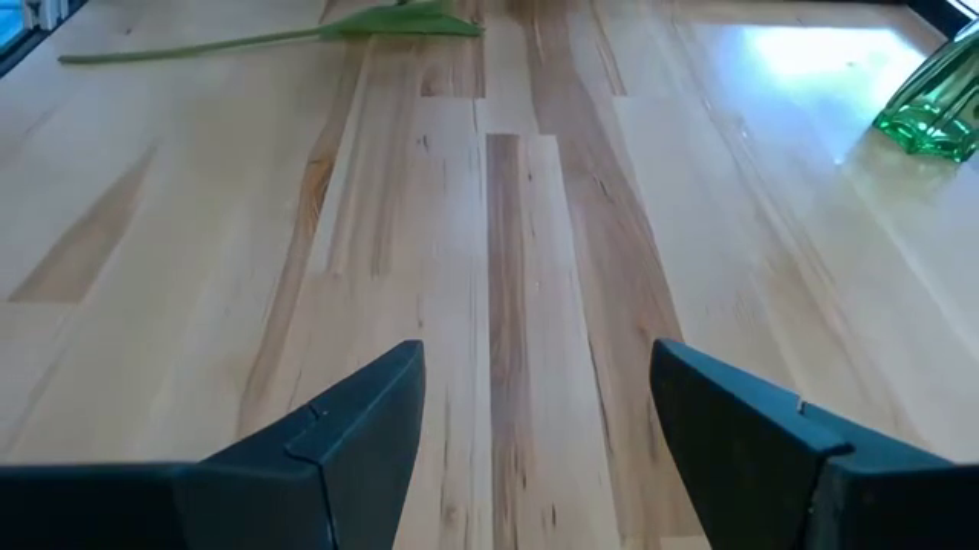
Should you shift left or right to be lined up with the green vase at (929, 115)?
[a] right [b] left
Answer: a
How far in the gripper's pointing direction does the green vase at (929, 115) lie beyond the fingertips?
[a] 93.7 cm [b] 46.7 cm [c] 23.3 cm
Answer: c
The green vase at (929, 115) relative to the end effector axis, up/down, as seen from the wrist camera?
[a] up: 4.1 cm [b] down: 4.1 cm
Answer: a
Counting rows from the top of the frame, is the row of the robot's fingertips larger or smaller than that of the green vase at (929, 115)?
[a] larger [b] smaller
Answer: a
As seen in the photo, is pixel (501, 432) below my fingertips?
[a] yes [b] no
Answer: a
